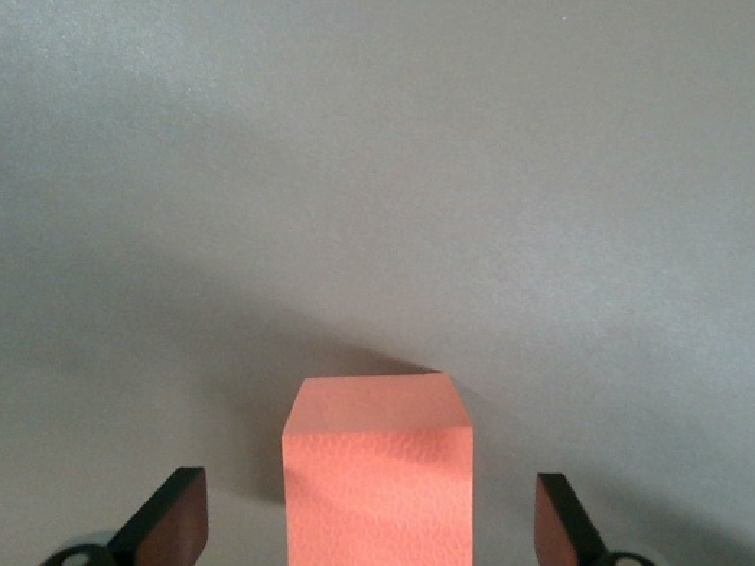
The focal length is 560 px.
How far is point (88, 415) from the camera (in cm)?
22.5
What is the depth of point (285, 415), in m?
0.232
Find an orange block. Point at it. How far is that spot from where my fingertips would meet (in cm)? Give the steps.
Where the fingertips would meet: at (372, 500), depth ~ 16.4 cm
Orange block: at (376, 448), depth ~ 17.4 cm
Ahead = object depth - fingertip depth = 17.4 - 16.4 = 1.0 cm
Right of the fingertips ~ 0.1 cm
Down from the fingertips ~ -1.3 cm
Distance = sqrt(ahead**2 + right**2 + down**2) = sqrt(1.0**2 + 0.1**2 + (-1.3)**2) = 1.6 cm
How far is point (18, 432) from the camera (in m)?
0.223
